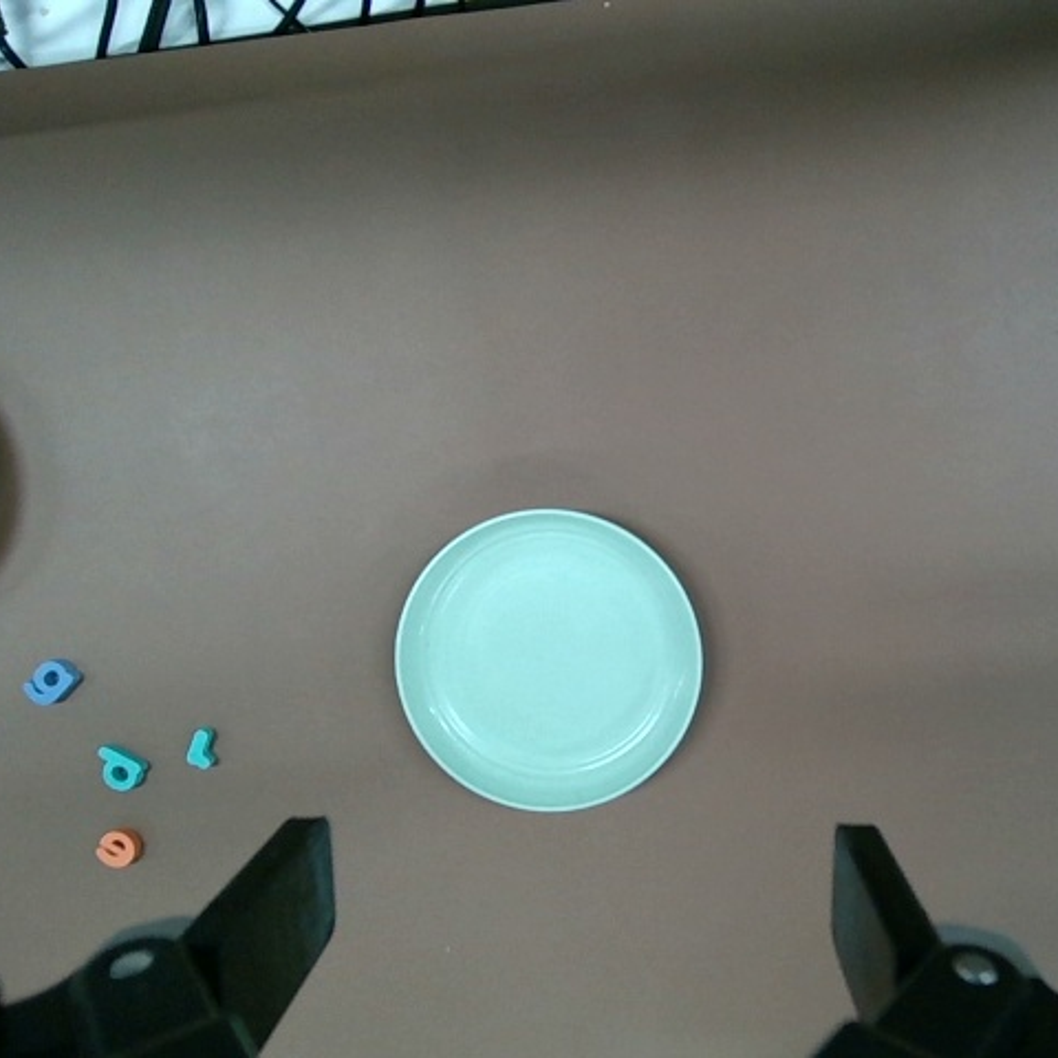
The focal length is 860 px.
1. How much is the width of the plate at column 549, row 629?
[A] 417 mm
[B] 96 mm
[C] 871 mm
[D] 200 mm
[D]
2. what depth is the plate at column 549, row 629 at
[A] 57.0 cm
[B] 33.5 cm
[A]
